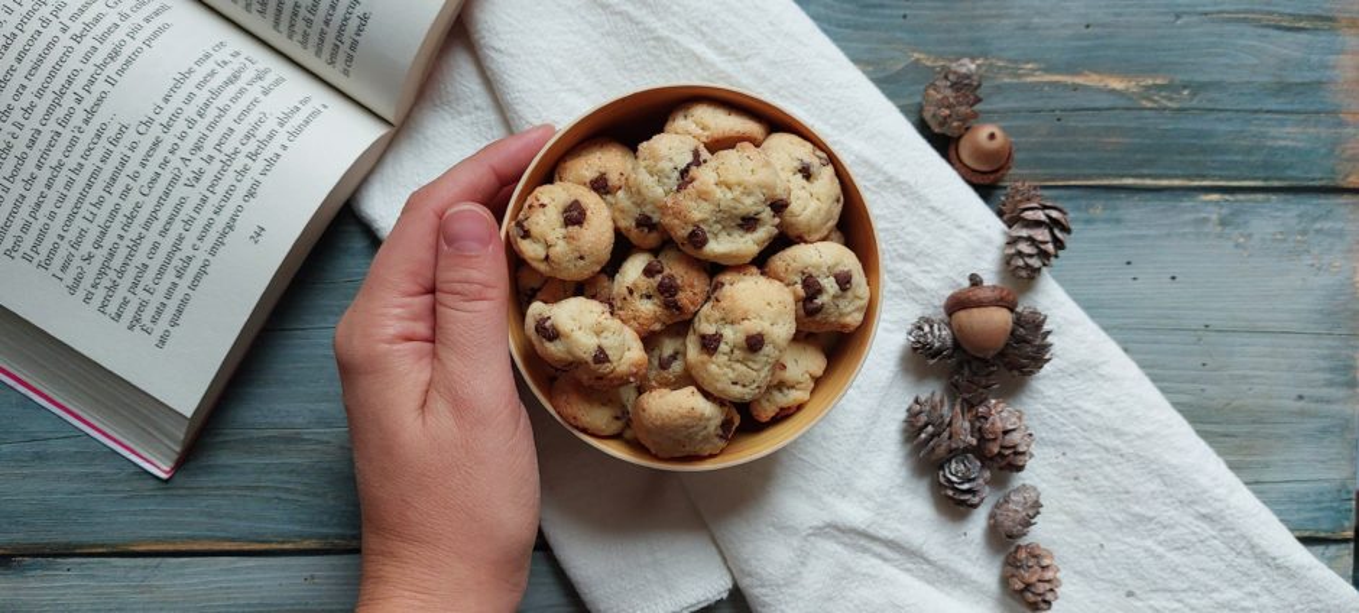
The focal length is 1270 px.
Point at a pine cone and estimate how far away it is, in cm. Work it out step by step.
Location: (1032, 230)
Opposite edges: (1027, 182), (1035, 275)
Apparent span = √((1035 − 1027)² + (275 − 182)²) = 93 px
Actual span ≈ 3.3 cm
Distance = focal length × actual span / apparent span = 1270 × 3.3 / 93 = 45.1 cm
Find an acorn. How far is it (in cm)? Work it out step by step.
Location: (982, 317)
Opposite edges: (976, 273), (985, 357)
Apparent span = √((985 − 976)² + (357 − 273)²) = 84 px
Actual span ≈ 3.0 cm
Distance = focal length × actual span / apparent span = 1270 × 3.0 / 84 = 45.4 cm
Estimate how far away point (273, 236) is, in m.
0.452
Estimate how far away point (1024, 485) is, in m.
0.468
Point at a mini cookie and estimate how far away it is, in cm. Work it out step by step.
Location: (740, 336)
Opposite edges: (713, 393), (765, 278)
Apparent span = √((765 − 713)² + (393 − 278)²) = 126 px
Actual span ≈ 3.9 cm
Distance = focal length × actual span / apparent span = 1270 × 3.9 / 126 = 39.3 cm
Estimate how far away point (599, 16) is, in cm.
46.2
